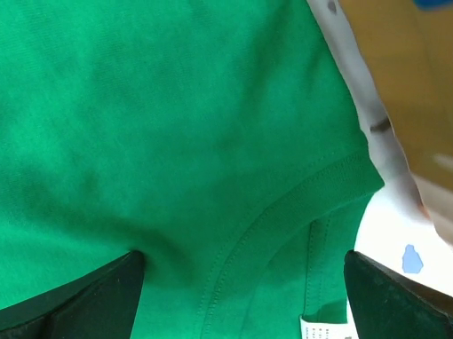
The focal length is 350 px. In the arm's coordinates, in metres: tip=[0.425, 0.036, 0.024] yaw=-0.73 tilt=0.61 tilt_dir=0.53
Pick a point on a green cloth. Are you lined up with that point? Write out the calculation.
Green cloth: pixel (182, 132)
Where the gripper would land, going straight down: (239, 253)
Error right in the picture ≈ -0.023 m
Error up in the picture ≈ 0.052 m
Picture right, in the arm's axes = (cos(yaw), sin(yaw)) = (cos(-0.73), sin(-0.73)) = (0.745, -0.667)
Picture up, in the arm's axes = (-sin(yaw), cos(yaw)) = (0.667, 0.745)
Move = error right · picture right + error up · picture up = -0.023 · (0.745, -0.667) + 0.052 · (0.667, 0.745) = (0.018, 0.054) m
Target = tip + move = (0.425, 0.036) + (0.018, 0.054) = (0.443, 0.090) m
Distance to move = √(0.018² + 0.054²) = 0.057 m
Lined up (within 0.02 m)? 0.057 ≥ 0.02, so no
